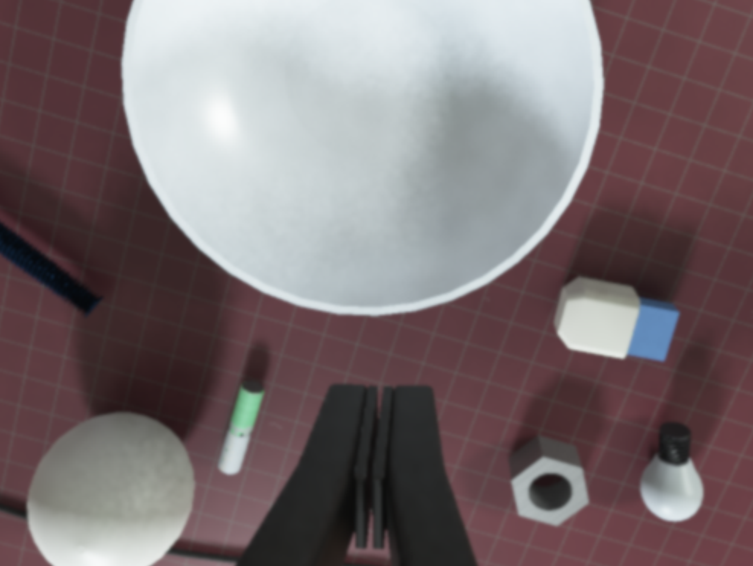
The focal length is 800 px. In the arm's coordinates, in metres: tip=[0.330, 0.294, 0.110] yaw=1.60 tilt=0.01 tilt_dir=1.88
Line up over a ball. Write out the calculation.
Ball: pixel (110, 496)
Where the gripper would land: (406, 158)
Gap right in the picture: about -0.116 m
Gap up in the picture: about -0.124 m
Picture right, in the arm's axes = (cos(yaw), sin(yaw)) = (cos(1.60), sin(1.60)) = (-0.029, 1.000)
Picture up, in the arm's axes = (-sin(yaw), cos(yaw)) = (-1.000, -0.029)
Move = gap right * picture right + gap up * picture up = -0.116 * (-0.029, 1.000) + (-0.124) * (-1.000, -0.029) = (0.127, -0.112) m
Goal = tip + move = (0.330, 0.294) + (0.127, -0.112) = (0.457, 0.182) m
Length of the move = sqrt(0.127^2 + (-0.112)^2) = 0.169 m
Lined up before the move (within 0.02 m)? 0.169 >= 0.02, so no
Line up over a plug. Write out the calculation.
Plug: pixel (613, 321)
Where the gripper would land: (406, 158)
Gap right in the picture: about 0.087 m
Gap up in the picture: about -0.066 m
Picture right, in the arm's axes = (cos(yaw), sin(yaw)) = (cos(1.60), sin(1.60)) = (-0.029, 1.000)
Picture up, in the arm's axes = (-sin(yaw), cos(yaw)) = (-1.000, -0.029)
Move = gap right * picture right + gap up * picture up = 0.087 * (-0.029, 1.000) + (-0.066) * (-1.000, -0.029) = (0.063, 0.089) m
Goal = tip + move = (0.330, 0.294) + (0.063, 0.089) = (0.393, 0.383) m
Length of the move = sqrt(0.063^2 + 0.089^2) = 0.109 m
Lined up before the move (within 0.02 m)? 0.109 >= 0.02, so no
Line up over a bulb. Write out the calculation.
Bulb: pixel (672, 475)
Where the gripper would land: (406, 158)
Gap right in the picture: about 0.118 m
Gap up in the picture: about -0.139 m
Picture right, in the arm's axes = (cos(yaw), sin(yaw)) = (cos(1.60), sin(1.60)) = (-0.029, 1.000)
Picture up, in the arm's axes = (-sin(yaw), cos(yaw)) = (-1.000, -0.029)
Move = gap right * picture right + gap up * picture up = 0.118 * (-0.029, 1.000) + (-0.139) * (-1.000, -0.029) = (0.136, 0.122) m
Goal = tip + move = (0.330, 0.294) + (0.136, 0.122) = (0.466, 0.416) m
Length of the move = sqrt(0.136^2 + 0.122^2) = 0.183 m
Lined up before the move (within 0.02 m)? 0.183 >= 0.02, so no
